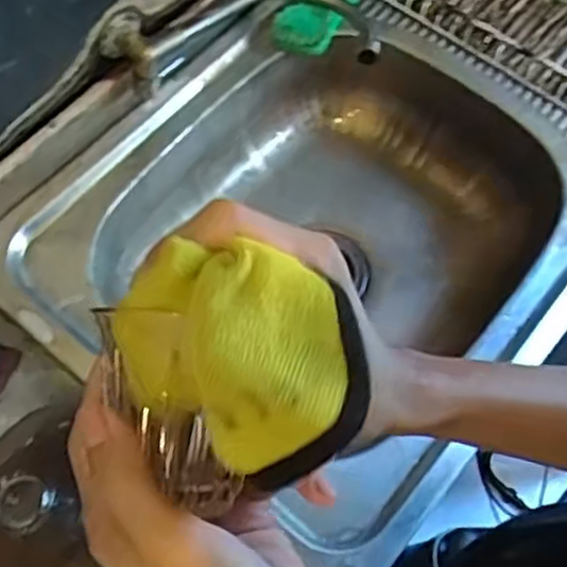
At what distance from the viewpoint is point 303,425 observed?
0.245 m

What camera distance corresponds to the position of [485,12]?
0.927m

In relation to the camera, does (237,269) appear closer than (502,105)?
Yes

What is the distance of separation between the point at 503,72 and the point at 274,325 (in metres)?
0.724

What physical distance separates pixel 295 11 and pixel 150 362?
0.673 metres

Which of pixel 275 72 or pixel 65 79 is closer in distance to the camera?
pixel 65 79

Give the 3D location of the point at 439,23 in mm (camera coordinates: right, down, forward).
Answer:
(180, -302, 907)

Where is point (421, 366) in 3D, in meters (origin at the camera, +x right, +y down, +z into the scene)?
(0.061, 0.037, 0.346)

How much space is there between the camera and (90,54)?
74.3 cm

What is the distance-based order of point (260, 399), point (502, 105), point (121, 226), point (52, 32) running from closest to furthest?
1. point (260, 399)
2. point (52, 32)
3. point (121, 226)
4. point (502, 105)

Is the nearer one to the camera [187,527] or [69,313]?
[187,527]

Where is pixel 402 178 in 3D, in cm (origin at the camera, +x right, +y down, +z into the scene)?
(14.8, -13.0, 97.1)

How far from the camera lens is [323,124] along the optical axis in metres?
0.994

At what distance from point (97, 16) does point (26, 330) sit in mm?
303

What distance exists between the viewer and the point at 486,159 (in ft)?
3.186

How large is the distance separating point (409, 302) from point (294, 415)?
2.231ft

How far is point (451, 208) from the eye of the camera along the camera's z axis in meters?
0.962

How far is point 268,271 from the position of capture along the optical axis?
0.863 ft

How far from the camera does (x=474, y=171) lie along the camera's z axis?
98.2 centimetres

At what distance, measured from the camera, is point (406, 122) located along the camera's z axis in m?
0.959

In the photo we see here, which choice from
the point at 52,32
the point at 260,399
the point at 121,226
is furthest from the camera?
the point at 121,226

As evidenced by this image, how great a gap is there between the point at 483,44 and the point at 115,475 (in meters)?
0.770

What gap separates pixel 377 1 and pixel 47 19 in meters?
0.412
